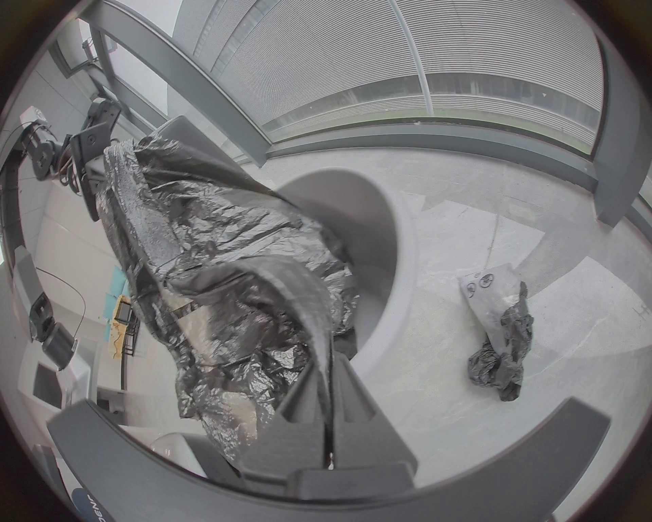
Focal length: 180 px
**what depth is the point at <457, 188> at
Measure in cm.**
Looks like 31.4 cm.

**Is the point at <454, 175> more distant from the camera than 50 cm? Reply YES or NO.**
NO

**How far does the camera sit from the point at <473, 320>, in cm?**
22.4 cm from the camera.

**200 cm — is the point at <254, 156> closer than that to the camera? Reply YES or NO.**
YES

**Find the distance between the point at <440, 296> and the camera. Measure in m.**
Its depth is about 0.268 m.

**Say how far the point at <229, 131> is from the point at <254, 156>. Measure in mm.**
I get 211 mm.

